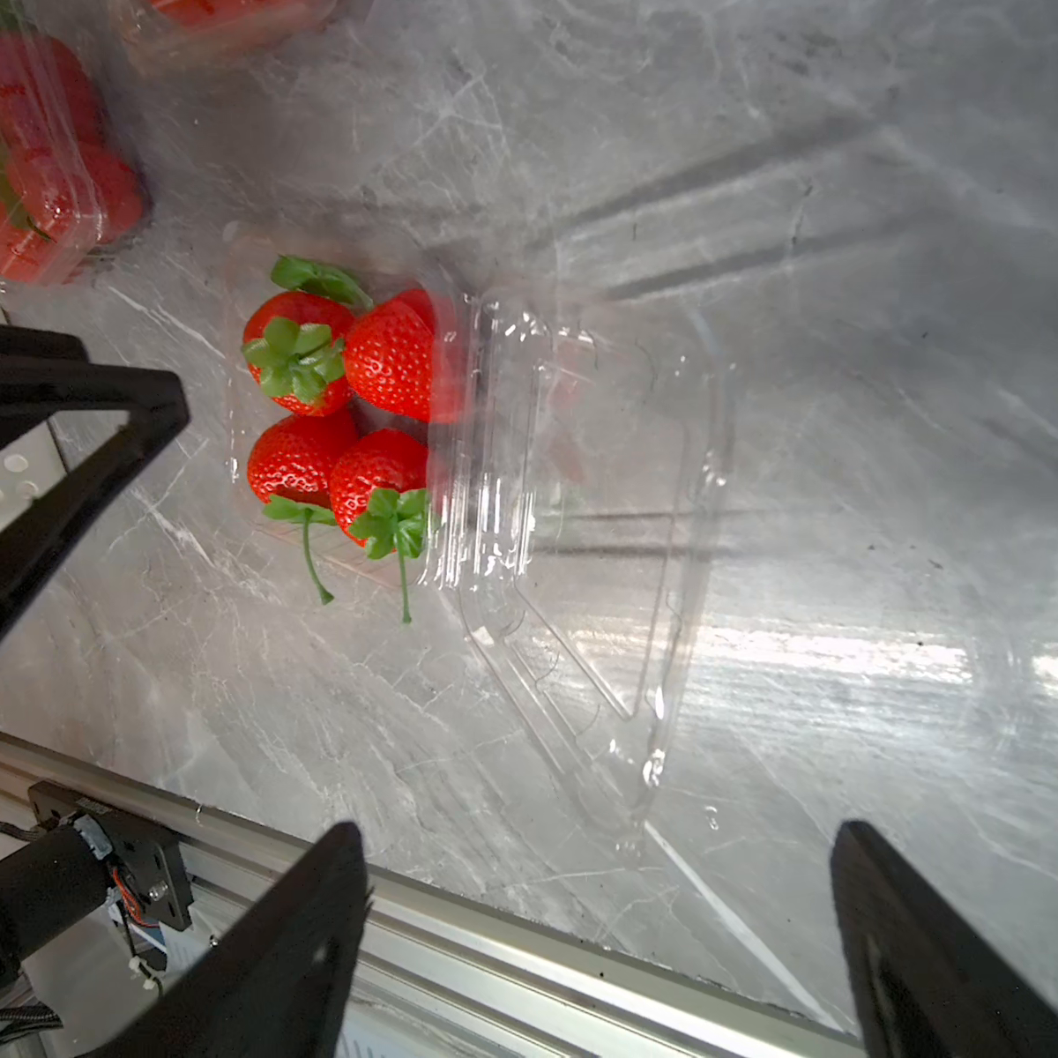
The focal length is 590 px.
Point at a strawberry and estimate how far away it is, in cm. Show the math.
Location: (379, 497)
Opposite edges: (340, 526), (426, 526)
Span in the image = 426 − 340 = 86 px
Actual span ≈ 2.8 cm
Depth = focal length × actual span / span in the image = 590 × 2.8 / 86 = 19.2 cm
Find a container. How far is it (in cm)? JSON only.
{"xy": [3, 104], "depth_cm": 22.9}
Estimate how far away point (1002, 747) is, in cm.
15.7
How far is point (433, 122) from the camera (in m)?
0.192
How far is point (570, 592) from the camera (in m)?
0.208
